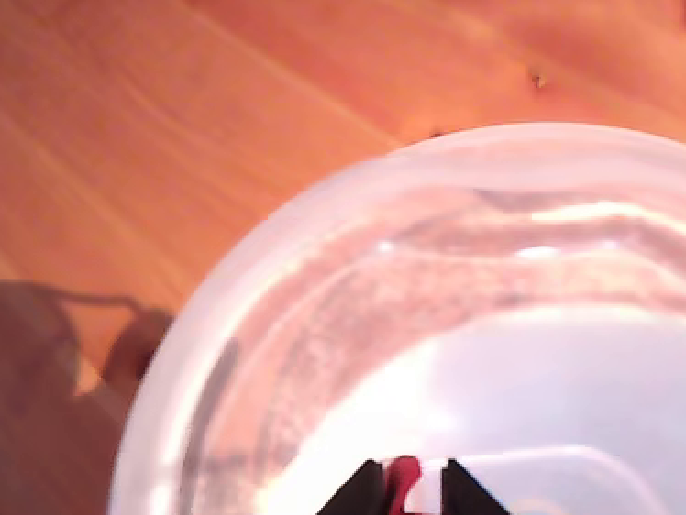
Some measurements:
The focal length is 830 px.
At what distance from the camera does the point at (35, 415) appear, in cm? Around 33.7 cm.
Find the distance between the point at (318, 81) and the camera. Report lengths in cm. Estimated at 33.8 cm.
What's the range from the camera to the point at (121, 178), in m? Somewhere near 0.364 m.
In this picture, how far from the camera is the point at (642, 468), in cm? Roughly 21.0 cm.
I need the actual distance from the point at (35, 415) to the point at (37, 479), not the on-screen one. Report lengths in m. It's about 0.026 m.
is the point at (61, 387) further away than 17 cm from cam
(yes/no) Yes
